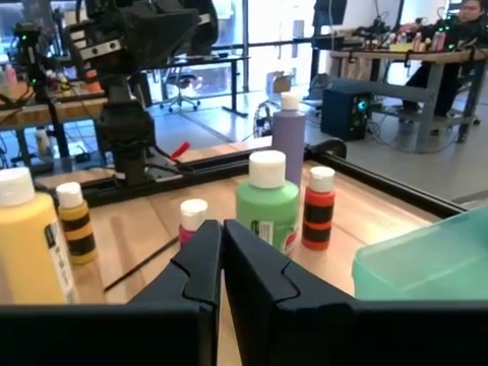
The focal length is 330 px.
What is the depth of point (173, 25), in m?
0.33
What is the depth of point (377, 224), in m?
0.45
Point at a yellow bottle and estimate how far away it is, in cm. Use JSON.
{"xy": [20, 218], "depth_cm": 24.4}
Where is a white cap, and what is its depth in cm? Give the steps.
Position in the image: (266, 167)
Edges: (267, 150), (267, 188)
Apparent span = 188 - 150 = 38 px
True span ≈ 2.9 cm
Depth = focal length × true span / apparent span = 330 × 2.9 / 38 = 25.2 cm
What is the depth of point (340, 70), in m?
3.74
